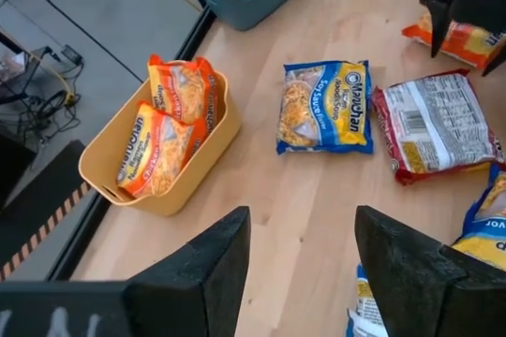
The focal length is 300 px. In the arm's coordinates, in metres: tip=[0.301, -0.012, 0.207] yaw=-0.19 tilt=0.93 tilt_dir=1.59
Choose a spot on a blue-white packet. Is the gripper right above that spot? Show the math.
Blue-white packet: pixel (362, 314)
Spot straight below the gripper: (352, 305)
Error right in the image ≈ 0.009 m
Error up in the image ≈ -0.011 m
Image right, in the arm's axes = (cos(yaw), sin(yaw)) = (cos(-0.19), sin(-0.19)) = (0.982, -0.189)
Image up, in the arm's axes = (-sin(yaw), cos(yaw)) = (0.189, 0.982)
Move = error right · image right + error up · image up = 0.009 · (0.982, -0.189) + (-0.011) · (0.189, 0.982) = (0.007, -0.013) m
New position = tip + move = (0.301, -0.012) + (0.007, -0.013) = (0.308, -0.025) m
Length of the move = √(0.007² + (-0.013)²) = 0.015 m
Lined up (within 0.02 m)? 0.015 < 0.02, so yes
